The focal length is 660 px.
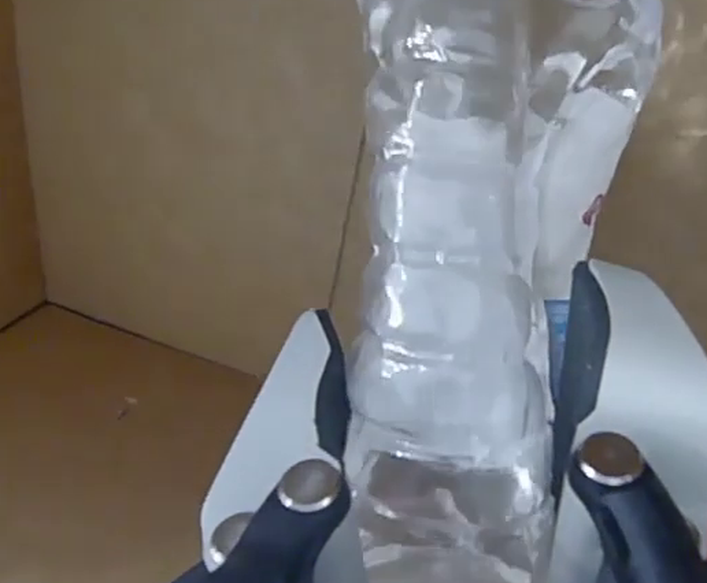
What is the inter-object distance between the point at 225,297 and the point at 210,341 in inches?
0.88

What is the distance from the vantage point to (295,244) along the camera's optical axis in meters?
0.22

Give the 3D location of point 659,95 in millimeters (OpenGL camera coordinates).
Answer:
(73, 47, -149)

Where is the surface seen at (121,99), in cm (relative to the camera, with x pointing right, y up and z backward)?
(-7.1, 5.8, -21.7)

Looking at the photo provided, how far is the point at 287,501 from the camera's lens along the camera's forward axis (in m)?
0.09

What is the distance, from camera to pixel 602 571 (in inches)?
2.98

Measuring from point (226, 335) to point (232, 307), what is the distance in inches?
0.53

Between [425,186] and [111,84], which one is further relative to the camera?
[111,84]

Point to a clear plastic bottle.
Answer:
(489, 108)

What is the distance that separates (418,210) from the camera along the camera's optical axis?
93 mm

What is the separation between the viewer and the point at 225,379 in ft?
0.82

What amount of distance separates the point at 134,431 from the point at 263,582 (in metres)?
0.17

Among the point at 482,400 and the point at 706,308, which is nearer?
the point at 482,400

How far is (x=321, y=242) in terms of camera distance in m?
0.21

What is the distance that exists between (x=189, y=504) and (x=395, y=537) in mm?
121

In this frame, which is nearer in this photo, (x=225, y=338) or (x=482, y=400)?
(x=482, y=400)

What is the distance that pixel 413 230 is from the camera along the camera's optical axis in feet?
0.31

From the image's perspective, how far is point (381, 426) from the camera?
0.336ft
